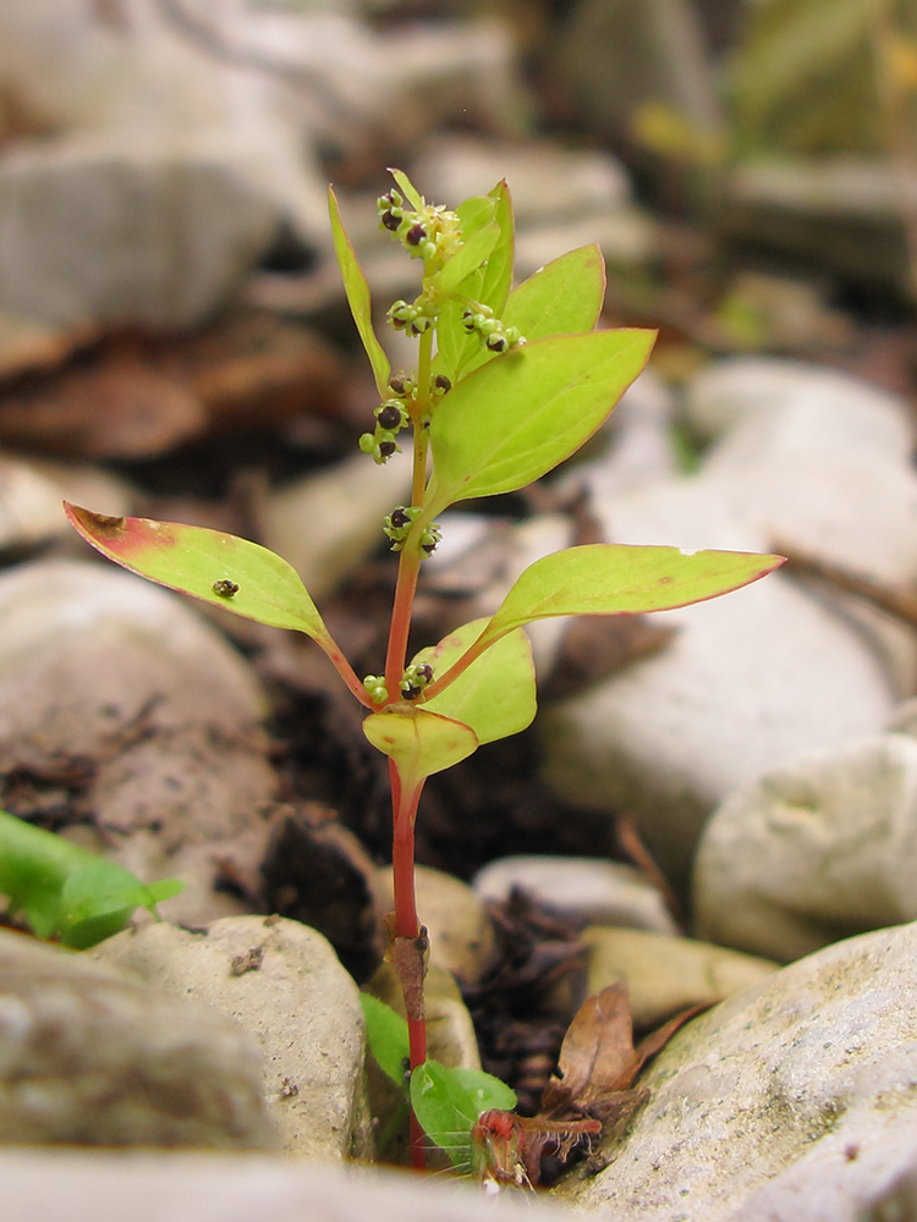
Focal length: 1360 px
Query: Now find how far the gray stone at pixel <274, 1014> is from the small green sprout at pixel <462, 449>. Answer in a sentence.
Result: It comes to 4.0 cm.
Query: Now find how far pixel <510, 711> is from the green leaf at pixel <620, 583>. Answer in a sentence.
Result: It comes to 1.4 cm.
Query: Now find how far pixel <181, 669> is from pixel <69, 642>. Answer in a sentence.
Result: It comes to 1.1 cm.
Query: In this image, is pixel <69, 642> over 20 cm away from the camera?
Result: No
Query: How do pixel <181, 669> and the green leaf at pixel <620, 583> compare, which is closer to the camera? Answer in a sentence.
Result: The green leaf at pixel <620, 583> is nearer.
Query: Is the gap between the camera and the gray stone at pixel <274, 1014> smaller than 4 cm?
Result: No
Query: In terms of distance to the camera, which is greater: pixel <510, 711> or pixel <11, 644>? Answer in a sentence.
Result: The farther one is pixel <11, 644>.
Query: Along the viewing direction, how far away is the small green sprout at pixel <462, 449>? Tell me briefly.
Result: Roughly 8.4 cm.
